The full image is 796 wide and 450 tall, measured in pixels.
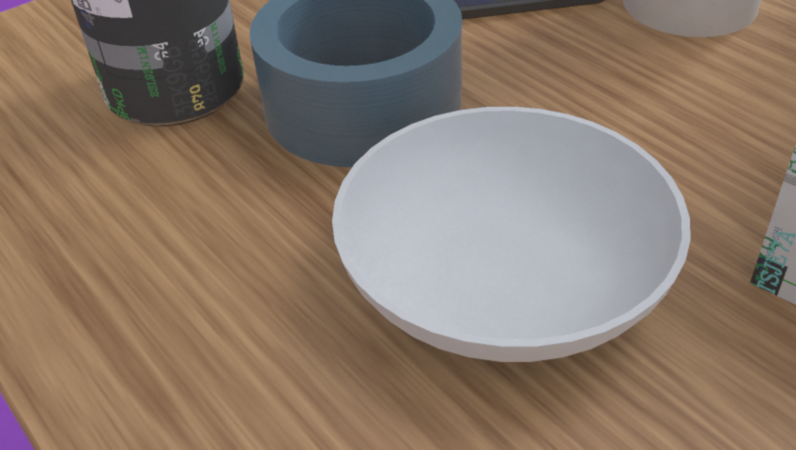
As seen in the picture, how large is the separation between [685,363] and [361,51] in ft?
0.800

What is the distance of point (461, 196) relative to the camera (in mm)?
382

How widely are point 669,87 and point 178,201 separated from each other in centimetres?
25.2

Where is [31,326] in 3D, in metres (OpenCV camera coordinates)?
(-0.146, 0.041, 0.348)

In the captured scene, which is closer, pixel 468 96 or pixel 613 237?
pixel 613 237

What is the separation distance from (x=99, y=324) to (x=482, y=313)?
0.152m

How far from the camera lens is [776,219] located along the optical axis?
0.321 m

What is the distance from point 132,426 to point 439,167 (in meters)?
0.165

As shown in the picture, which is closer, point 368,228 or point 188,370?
point 188,370

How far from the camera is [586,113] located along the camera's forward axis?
17.13 inches

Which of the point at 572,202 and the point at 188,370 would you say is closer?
the point at 188,370

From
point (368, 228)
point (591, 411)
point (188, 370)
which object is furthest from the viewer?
point (368, 228)

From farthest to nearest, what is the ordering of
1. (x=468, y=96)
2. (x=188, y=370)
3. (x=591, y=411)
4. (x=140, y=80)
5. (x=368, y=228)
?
(x=468, y=96), (x=140, y=80), (x=368, y=228), (x=188, y=370), (x=591, y=411)

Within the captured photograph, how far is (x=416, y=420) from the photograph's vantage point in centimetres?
30.7

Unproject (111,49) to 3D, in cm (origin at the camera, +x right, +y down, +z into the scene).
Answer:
(-13.5, -8.3, 41.2)

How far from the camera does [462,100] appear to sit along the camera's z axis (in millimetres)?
448

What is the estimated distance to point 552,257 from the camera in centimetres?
35.7

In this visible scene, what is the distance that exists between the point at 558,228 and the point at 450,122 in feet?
0.215

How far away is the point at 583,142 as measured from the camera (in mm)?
373

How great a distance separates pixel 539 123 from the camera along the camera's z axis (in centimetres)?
37.9

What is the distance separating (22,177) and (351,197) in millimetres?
176

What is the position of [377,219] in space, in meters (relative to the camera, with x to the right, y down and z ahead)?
(-0.008, -0.002, 0.360)

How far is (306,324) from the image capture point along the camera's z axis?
0.342 metres
